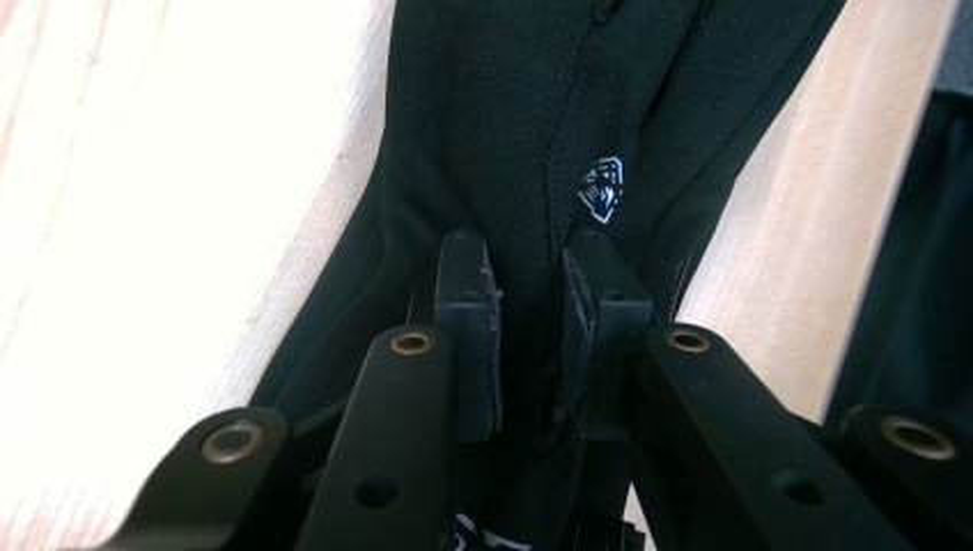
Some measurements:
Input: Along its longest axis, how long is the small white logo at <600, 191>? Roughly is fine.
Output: about 13 millimeters
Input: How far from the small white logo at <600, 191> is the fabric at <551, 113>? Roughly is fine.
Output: about 20 millimeters
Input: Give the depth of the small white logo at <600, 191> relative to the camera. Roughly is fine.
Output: about 102 millimeters
